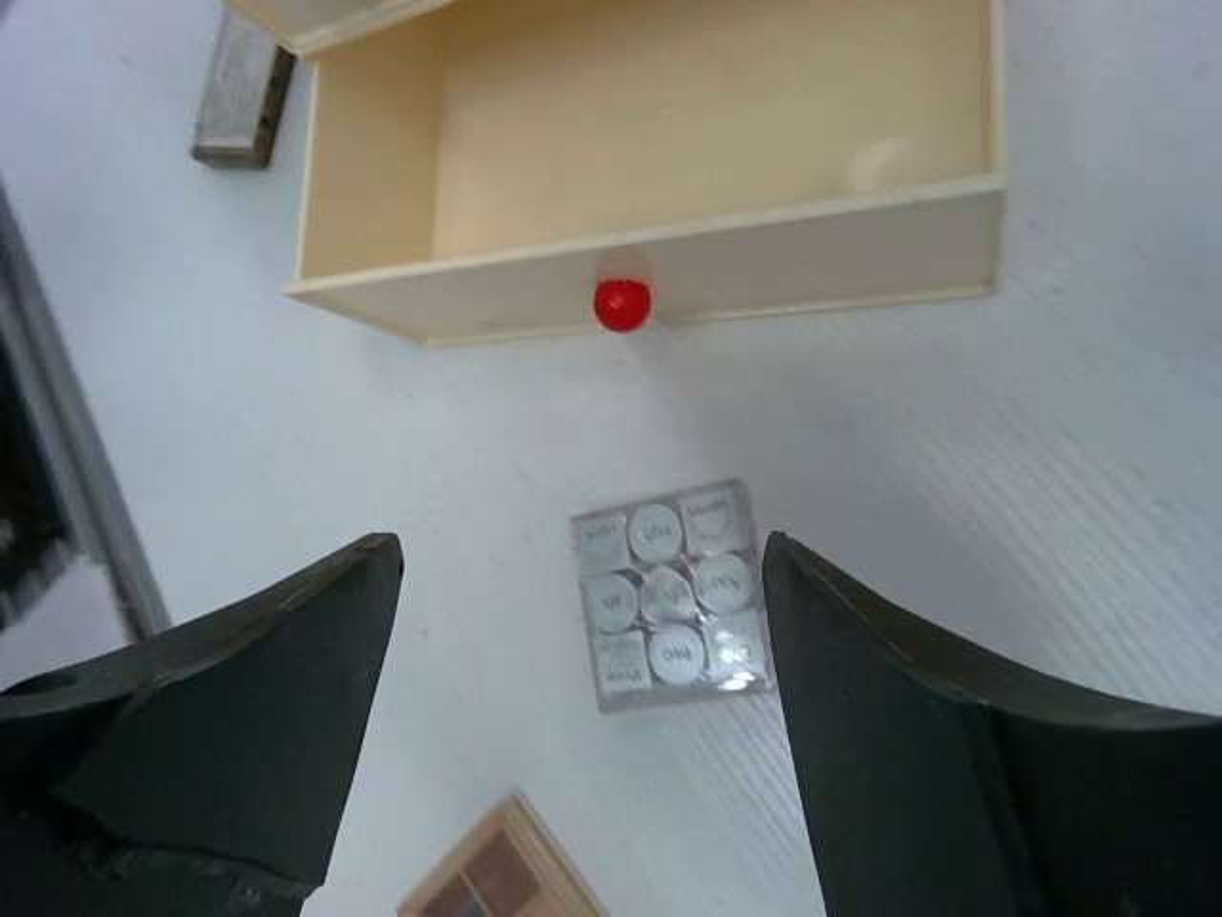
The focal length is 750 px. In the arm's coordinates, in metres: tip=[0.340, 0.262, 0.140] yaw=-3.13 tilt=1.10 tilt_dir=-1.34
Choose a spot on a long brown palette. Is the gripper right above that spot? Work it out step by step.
Long brown palette: pixel (506, 870)
Spot straight below the gripper: (720, 571)
Error right in the image ~ -0.087 m
Error up in the image ~ -0.109 m
Image right, in the arm's axes = (cos(yaw), sin(yaw)) = (cos(-3.13), sin(-3.13)) = (-1.000, -0.012)
Image up, in the arm's axes = (-sin(yaw), cos(yaw)) = (0.012, -1.000)
Move = error right * image right + error up * image up = -0.087 * (-1.000, -0.012) + (-0.109) * (0.012, -1.000) = (0.086, 0.110) m
Target = tip + move = (0.340, 0.262) + (0.086, 0.110) = (0.426, 0.372) m
Length of the move = sqrt(0.086**2 + 0.110**2) = 0.140 m
Lined up (within 0.02 m)? 0.140 >= 0.02, so no
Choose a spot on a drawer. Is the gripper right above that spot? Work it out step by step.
Drawer: pixel (757, 157)
Spot straight below the gripper: (720, 571)
Error right in the image ~ 0.016 m
Error up in the image ~ 0.148 m
Image right, in the arm's axes = (cos(yaw), sin(yaw)) = (cos(-3.13), sin(-3.13)) = (-1.000, -0.012)
Image up, in the arm's axes = (-sin(yaw), cos(yaw)) = (0.012, -1.000)
Move = error right * image right + error up * image up = 0.016 * (-1.000, -0.012) + 0.148 * (0.012, -1.000) = (-0.014, -0.148) m
Target = tip + move = (0.340, 0.262) + (-0.014, -0.148) = (0.326, 0.114) m
Length of the move = sqrt((-0.014)**2 + (-0.148)**2) = 0.149 m
Lined up (within 0.02 m)? 0.149 >= 0.02, so no
